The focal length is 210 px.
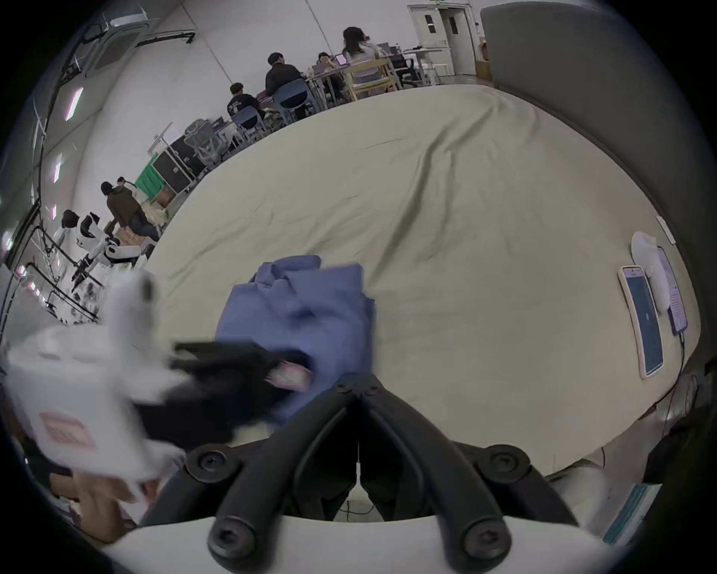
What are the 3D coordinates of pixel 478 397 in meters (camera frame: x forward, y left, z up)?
(0.160, -0.111, -0.101)

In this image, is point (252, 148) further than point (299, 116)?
No

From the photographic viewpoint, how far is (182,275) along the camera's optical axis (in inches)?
18.29

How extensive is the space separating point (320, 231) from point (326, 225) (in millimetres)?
14

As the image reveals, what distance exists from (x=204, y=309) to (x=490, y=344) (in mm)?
467

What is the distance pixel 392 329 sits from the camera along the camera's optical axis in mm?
220

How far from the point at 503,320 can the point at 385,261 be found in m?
0.15

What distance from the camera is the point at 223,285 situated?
36.0 centimetres

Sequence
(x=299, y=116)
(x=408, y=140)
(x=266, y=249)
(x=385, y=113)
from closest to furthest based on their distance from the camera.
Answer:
1. (x=266, y=249)
2. (x=408, y=140)
3. (x=385, y=113)
4. (x=299, y=116)

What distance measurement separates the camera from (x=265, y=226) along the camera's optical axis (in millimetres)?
407

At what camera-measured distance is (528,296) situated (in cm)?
18.5

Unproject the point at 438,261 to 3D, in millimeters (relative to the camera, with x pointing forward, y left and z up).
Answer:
(242, -96, 31)

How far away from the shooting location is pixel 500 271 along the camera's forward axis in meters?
0.21

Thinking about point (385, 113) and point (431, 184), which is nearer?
point (431, 184)

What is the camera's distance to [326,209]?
0.36 metres

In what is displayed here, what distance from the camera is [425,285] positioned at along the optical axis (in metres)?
0.23

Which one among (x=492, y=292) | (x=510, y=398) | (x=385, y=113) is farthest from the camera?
(x=385, y=113)

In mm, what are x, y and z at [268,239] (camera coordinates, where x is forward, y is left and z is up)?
(378, 172, 91)

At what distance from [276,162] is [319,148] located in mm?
188

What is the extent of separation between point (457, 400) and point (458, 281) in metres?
0.13

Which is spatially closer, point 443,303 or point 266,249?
point 443,303

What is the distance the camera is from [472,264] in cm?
22.6

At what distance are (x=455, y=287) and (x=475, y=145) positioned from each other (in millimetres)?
363
